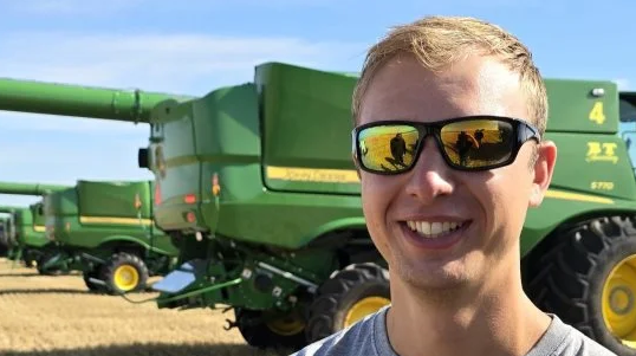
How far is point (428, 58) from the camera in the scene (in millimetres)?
1341

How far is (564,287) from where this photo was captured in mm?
8088

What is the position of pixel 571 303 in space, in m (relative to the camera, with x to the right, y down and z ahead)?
(2.18, 1.09, 7.98)

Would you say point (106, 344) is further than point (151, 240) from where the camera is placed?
No

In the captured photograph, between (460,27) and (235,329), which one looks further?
(235,329)

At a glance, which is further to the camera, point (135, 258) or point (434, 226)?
point (135, 258)

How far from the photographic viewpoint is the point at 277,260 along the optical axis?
8.32 m

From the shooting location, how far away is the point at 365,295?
7.74m

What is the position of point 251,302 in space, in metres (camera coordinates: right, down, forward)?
(-0.60, 1.12, 8.19)

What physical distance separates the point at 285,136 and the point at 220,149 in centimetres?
58

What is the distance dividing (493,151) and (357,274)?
6460 mm

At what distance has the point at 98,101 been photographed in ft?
33.2

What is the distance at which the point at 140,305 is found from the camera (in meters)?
16.9

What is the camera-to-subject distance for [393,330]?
1.41m

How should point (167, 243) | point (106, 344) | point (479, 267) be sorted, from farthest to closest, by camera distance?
point (167, 243)
point (106, 344)
point (479, 267)

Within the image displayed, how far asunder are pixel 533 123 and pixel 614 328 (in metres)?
7.72

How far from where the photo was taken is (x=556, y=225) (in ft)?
27.6

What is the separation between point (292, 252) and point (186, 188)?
1.14 m

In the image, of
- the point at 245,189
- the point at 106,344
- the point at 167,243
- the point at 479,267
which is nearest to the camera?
the point at 479,267

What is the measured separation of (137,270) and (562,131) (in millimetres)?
13607

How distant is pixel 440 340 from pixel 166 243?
62.0ft

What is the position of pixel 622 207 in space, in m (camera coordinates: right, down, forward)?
(2.83, 0.29, 8.73)

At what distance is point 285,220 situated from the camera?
804 cm
